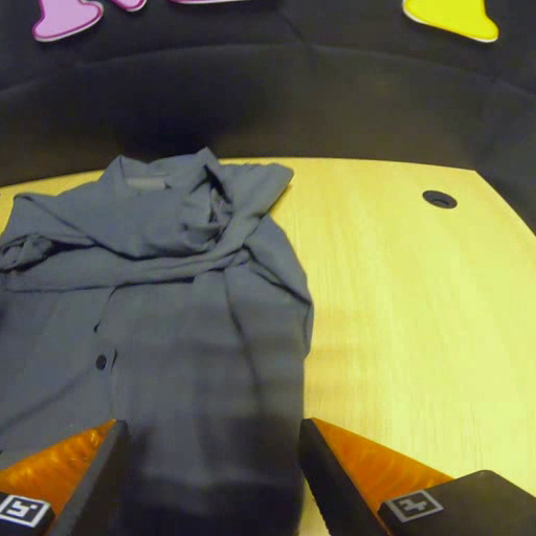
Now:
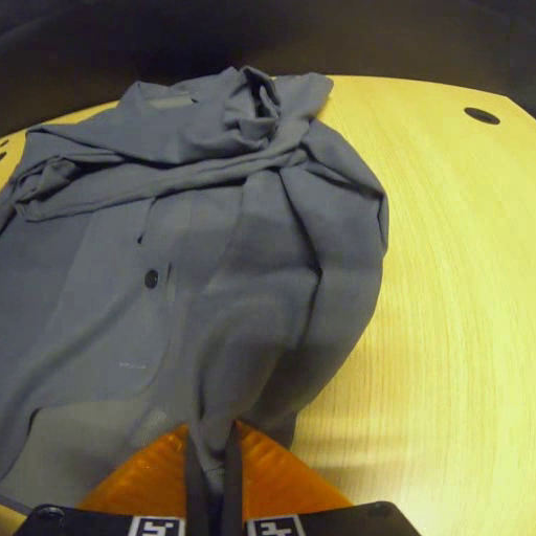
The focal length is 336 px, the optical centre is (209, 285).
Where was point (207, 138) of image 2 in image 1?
[162, 238]
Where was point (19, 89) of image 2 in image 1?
[13, 148]
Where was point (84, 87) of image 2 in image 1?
[71, 155]
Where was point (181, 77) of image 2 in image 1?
[160, 155]
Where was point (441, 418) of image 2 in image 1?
hidden
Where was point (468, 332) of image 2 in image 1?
[368, 425]
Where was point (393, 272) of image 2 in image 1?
[305, 370]
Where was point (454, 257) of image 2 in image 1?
[370, 355]
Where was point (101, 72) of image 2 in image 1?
[87, 143]
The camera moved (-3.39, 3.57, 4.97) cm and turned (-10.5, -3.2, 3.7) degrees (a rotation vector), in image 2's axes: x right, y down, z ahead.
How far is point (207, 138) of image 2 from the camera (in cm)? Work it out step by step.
In image 1: (162, 238)
Lens distortion: too large to triangulate
Depth ≈ 27.7 cm
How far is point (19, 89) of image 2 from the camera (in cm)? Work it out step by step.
In image 1: (13, 148)
Lens distortion: too large to triangulate
Depth ≈ 47.2 cm
